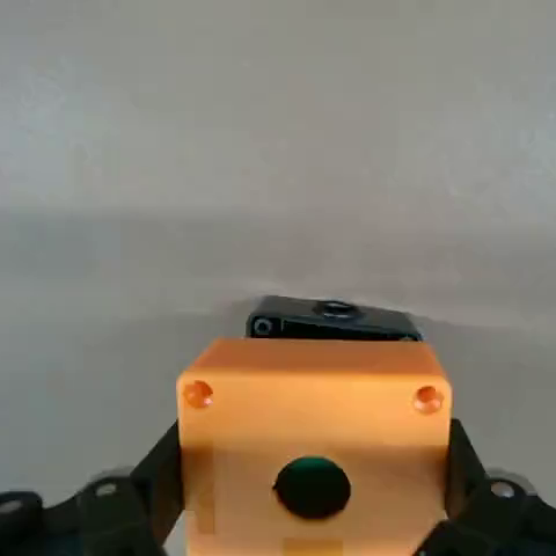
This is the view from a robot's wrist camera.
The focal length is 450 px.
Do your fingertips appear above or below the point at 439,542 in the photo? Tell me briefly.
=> In the photo, the fingertips are above the point at 439,542.
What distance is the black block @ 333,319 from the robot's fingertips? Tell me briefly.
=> Distance from the fingertips to the black block @ 333,319: 4.6 cm.
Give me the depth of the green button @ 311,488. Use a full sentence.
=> The z-distance from the camera to the green button @ 311,488 is 13.1 cm.
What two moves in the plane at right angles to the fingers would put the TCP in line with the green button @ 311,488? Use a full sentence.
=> The lateral and vertical move bringing the gripper in line with the green button @ 311,488 is 0.1 cm to the left and 0.6 cm down.
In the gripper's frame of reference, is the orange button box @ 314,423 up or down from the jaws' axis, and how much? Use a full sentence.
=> According to the wrist camera, the orange button box @ 314,423 sits relative to the claw's center line at 1.6 cm up.
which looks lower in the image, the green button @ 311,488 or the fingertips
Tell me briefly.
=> In the image, the green button @ 311,488 appears lower than the fingertips.
